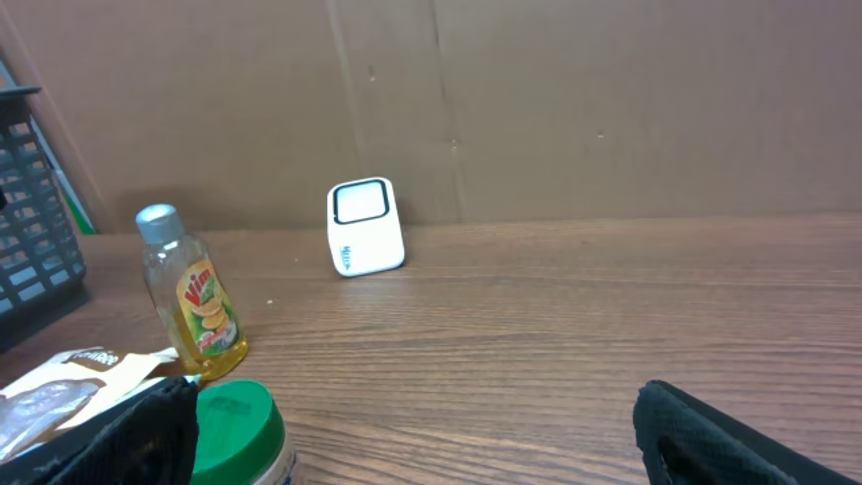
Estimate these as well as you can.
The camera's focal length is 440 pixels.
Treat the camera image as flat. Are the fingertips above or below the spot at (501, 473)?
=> above
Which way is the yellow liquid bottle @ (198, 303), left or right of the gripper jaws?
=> left
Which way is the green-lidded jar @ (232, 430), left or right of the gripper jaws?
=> left
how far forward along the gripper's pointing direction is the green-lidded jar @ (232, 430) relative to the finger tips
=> around 0.100 m
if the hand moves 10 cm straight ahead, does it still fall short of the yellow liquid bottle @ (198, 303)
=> yes
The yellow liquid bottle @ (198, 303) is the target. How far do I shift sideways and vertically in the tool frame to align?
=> left 0.204 m, down 0.139 m
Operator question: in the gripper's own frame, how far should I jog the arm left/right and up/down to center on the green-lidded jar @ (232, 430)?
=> left 0.107 m, down 0.122 m
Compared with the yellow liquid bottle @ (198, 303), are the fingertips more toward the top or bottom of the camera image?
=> bottom
